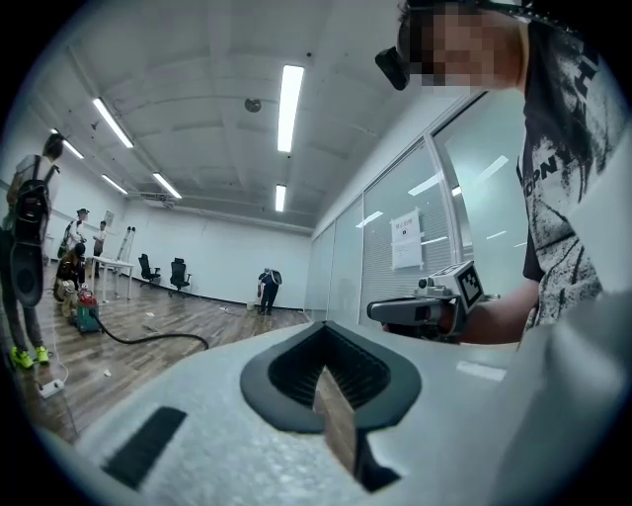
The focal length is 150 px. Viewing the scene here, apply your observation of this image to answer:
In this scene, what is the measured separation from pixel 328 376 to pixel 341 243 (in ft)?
6.408

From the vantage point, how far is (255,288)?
4443mm

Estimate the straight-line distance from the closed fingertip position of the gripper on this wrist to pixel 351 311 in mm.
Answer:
1957

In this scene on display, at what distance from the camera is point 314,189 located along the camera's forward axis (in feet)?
13.119

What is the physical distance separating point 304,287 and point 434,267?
4362mm

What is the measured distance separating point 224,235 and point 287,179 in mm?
2768

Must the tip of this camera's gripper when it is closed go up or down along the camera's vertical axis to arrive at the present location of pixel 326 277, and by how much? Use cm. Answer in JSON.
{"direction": "down", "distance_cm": 48.7}

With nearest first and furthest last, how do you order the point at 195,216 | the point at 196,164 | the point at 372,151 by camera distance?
the point at 372,151 < the point at 196,164 < the point at 195,216

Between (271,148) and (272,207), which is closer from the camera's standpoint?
(271,148)

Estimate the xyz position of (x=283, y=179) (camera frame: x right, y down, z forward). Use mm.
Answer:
(-987, -1930, 3749)

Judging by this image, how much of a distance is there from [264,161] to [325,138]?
1.615 m

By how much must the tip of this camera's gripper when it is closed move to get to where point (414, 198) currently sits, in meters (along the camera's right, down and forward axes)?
(0.790, -0.505, 1.010)

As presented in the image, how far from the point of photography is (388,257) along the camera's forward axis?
4.498 ft

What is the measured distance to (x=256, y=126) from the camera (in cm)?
226.8

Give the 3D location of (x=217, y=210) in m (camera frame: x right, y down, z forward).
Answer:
(-3.313, -1.322, 4.192)

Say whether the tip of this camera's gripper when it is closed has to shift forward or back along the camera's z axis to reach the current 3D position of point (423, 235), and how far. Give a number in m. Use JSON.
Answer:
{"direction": "forward", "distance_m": 0.901}

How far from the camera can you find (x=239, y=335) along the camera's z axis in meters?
2.147

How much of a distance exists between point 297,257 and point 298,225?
1.064 metres

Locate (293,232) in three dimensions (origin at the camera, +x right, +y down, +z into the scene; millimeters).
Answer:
(-935, -638, 5151)

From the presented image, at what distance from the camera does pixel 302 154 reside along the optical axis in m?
2.854

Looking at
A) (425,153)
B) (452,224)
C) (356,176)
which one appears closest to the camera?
(452,224)

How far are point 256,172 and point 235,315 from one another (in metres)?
3.644

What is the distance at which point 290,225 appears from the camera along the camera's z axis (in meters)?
4.657

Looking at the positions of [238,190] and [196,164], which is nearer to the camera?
[196,164]

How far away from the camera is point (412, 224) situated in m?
1.127

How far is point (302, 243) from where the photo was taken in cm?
516.0

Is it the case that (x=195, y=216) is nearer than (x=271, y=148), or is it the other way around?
(x=271, y=148)
